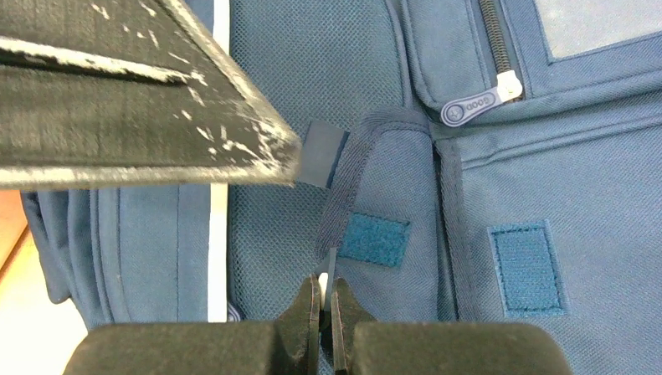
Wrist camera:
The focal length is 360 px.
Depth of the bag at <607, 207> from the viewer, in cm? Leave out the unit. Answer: 15.7
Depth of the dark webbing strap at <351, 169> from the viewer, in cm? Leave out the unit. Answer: 18.4
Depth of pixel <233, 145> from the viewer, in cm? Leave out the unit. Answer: 9.1
